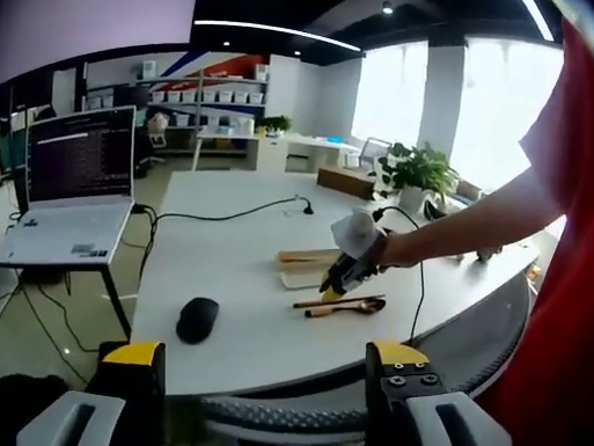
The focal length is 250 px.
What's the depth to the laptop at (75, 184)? ~43 cm
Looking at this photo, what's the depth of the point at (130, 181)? ~49 cm
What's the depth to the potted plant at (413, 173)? ~113 cm
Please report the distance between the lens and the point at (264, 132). ~337 cm
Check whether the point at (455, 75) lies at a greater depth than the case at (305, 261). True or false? true
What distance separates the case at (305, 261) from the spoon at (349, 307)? ~17 cm
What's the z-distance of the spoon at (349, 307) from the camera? ~49 cm
